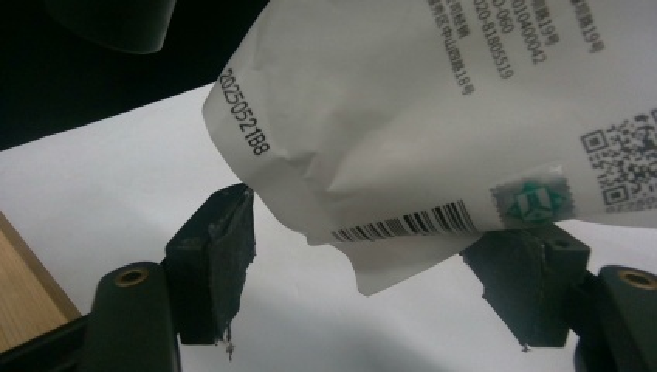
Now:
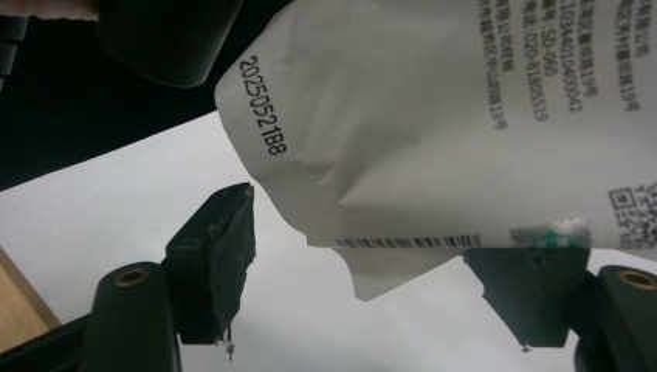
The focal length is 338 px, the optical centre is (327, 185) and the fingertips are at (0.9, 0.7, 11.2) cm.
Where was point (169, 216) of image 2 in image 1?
[164, 179]
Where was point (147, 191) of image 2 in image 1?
[144, 155]
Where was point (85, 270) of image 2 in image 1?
[78, 228]
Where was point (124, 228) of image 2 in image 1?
[118, 189]
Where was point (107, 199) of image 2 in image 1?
[103, 161]
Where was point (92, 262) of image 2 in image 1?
[84, 221]
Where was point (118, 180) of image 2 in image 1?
[115, 144]
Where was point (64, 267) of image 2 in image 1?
[56, 224]
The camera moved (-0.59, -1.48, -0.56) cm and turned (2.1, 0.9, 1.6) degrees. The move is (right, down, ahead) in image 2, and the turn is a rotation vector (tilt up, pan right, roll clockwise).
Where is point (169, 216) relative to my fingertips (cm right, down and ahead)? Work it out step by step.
Match in image 1: (164, 179)
Lens distortion: small
With the camera's turn undone = (164, 179) rotated by (-2.1, -0.9, -1.6) degrees = (157, 196)
Disparity in y = 196 - 216 = -20 px
Pixels from centre = 196 - 185 = 11 px
Depth = (focal length · move down - pixels from centre · move ahead) / disparity = (338 · (-1.48) - 11 · (-0.56)) / (-20) = (-500.24 - (-6.16)) / (-20) = -494.08 / (-20) = 24.7 cm
Right of the camera = (x - centre x) · depth / focal length = (169 - 327) · 24.7 / 338 = -11.5 cm
Down from the camera = (y - centre y) · depth / focal length = (216 - 185) · 24.7 / 338 = 2.3 cm
From the fingertips = (right, down, depth) - fingertips = (-11.5, 2.3, 24.7) - (0.9, 0.7, 11.2) = (-12.4, 1.6, 13.5) cm
Would the fingertips close on that exact spot? no
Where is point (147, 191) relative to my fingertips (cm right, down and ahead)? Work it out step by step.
Match in image 1: (144, 155)
Lens distortion: small
With the camera's turn undone = (144, 155) rotated by (-2.1, -0.9, -1.6) degrees = (137, 172)
Disparity in y = 172 - 191 = -19 px
Pixels from centre = 172 - 185 = -13 px
Depth = (focal length · move down - pixels from centre · move ahead) / disparity = (338 · (-1.48) - (-13) · (-0.56)) / (-19) = (-500.24 - 7.28) / (-19) = -507.52 / (-19) = 26.7 cm
Right of the camera = (x - centre x) · depth / focal length = (147 - 327) · 26.7 / 338 = -14.2 cm
Down from the camera = (y - centre y) · depth / focal length = (191 - 185) · 26.7 / 338 = 0.5 cm
From the fingertips = (right, down, depth) - fingertips = (-14.2, 0.5, 26.7) - (0.9, 0.7, 11.2) = (-15.1, -0.2, 15.5) cm
Would the fingertips close on that exact spot? no
